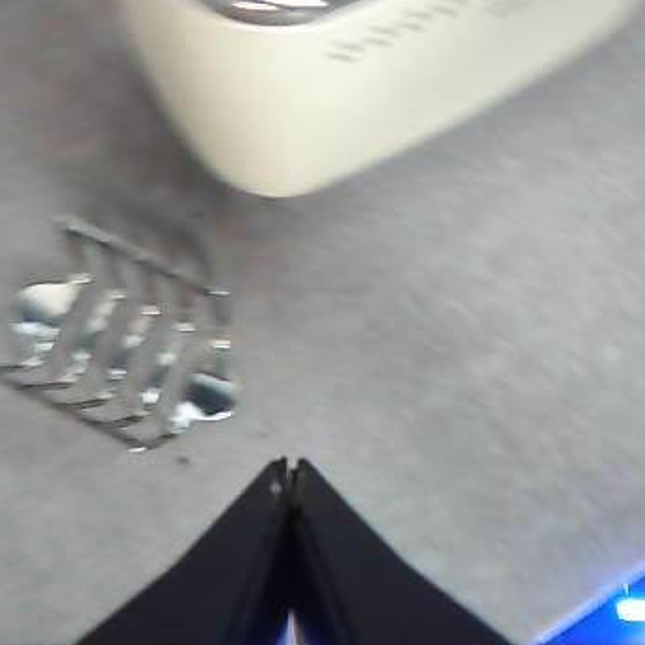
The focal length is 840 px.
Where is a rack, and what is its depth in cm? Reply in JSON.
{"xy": [121, 357], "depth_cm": 41.0}
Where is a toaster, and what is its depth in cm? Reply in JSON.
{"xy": [424, 38], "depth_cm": 30.3}
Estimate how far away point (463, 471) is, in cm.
40.1
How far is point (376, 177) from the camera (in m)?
0.43
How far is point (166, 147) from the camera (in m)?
0.44
